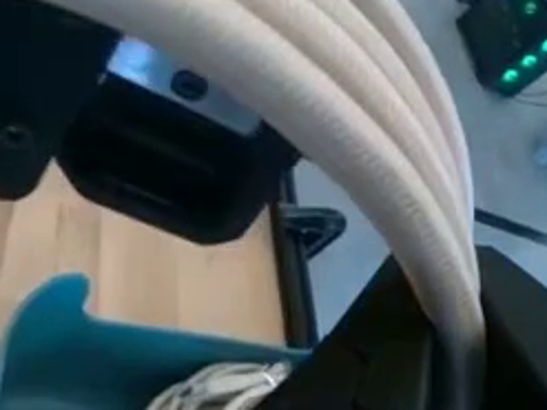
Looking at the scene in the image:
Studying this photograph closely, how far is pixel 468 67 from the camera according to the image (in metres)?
3.326

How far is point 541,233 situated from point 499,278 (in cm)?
301.1

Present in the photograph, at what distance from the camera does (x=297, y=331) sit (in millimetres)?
596

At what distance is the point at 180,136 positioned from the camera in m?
0.149

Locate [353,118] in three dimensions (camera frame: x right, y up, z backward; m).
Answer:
(0.008, 0.008, -0.068)

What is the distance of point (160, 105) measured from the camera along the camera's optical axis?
0.481 ft

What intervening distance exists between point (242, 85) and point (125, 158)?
0.087 m

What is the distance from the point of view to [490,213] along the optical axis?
272.4 centimetres

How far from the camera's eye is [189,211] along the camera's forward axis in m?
0.148

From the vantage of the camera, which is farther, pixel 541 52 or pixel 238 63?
pixel 541 52

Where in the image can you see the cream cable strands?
(439,258)

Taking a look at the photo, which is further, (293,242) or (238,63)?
(293,242)

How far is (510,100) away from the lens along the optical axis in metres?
3.424

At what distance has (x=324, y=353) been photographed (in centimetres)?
7.3

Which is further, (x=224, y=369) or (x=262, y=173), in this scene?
(x=224, y=369)

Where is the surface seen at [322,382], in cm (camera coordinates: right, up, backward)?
(0.5, -1.6, -6.7)

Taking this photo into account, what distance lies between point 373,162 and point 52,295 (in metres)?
0.332
